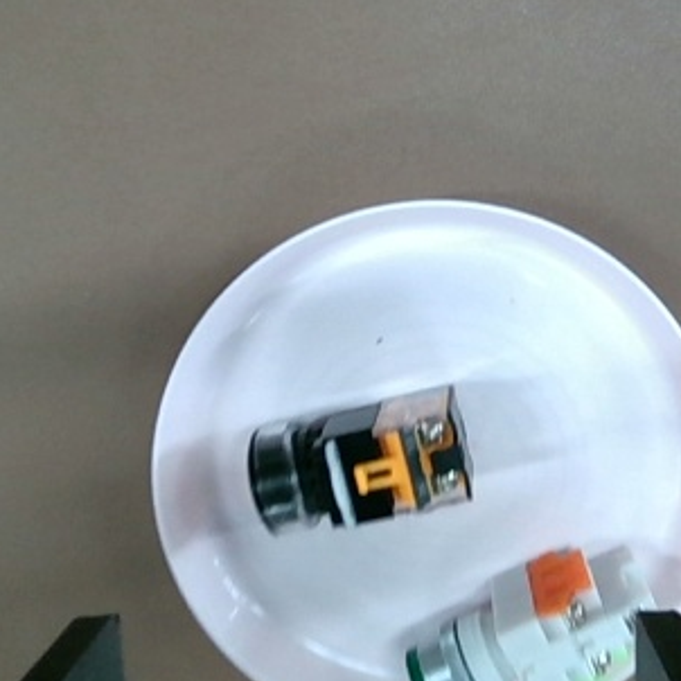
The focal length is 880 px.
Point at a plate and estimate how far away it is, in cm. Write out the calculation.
Location: (594, 429)
Endpoints: (251, 676), (619, 264)
Span in pixels = sqrt((619 - 251)^2 + (676 - 264)^2) = 552 px
Actual span ≈ 18.4 cm
Depth = focal length * actual span / span in pixels = 880 * 18.4 / 552 = 29.3 cm
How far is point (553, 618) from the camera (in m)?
0.271
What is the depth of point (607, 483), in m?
0.296
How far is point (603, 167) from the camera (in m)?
0.282
